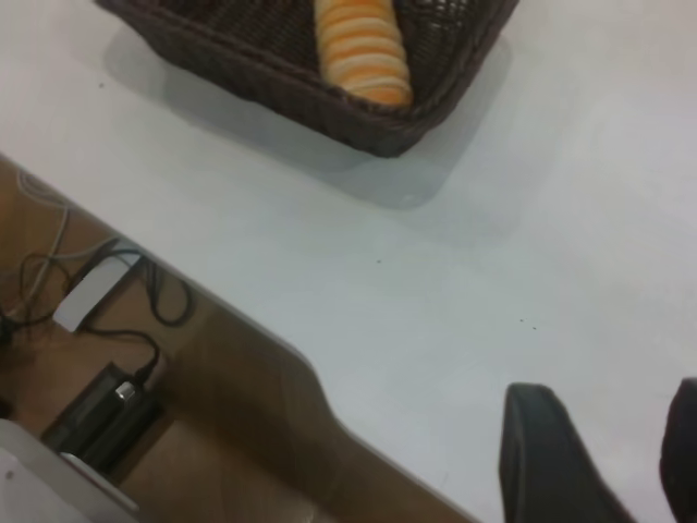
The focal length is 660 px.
the depth at the spot at pixel [648, 240]?
1) 0.683 meters 2) 0.474 meters 3) 1.413 meters 4) 0.982 meters
2

In this image, which is closer: the spot at pixel [401, 147] or the spot at pixel [450, 498]?
1) the spot at pixel [401, 147] 2) the spot at pixel [450, 498]
2

Length of the straight line joining the spot at pixel [450, 498] and the spot at pixel [71, 171]?
1) 0.355 meters 2) 0.574 meters 3) 0.928 meters
1

